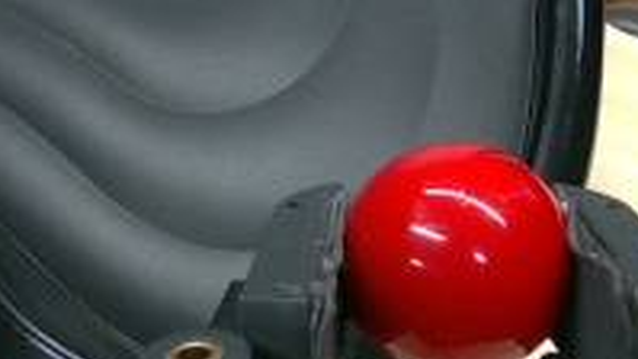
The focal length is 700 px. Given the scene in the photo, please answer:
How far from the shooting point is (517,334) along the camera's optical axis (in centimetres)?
8.8

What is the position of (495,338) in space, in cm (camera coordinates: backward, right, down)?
(-8.8, 2.3, 2.1)

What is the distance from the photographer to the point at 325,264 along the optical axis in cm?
8.6

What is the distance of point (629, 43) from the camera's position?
336mm

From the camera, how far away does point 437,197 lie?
0.091 metres

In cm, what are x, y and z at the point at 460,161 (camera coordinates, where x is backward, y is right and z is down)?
(-9.6, 2.0, -0.2)

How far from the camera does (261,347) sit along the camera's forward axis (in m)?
0.076

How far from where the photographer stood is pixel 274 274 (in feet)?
0.268

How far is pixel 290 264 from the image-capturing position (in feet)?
0.275

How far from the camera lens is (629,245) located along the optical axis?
0.084m

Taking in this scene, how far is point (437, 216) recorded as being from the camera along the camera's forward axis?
0.090 m
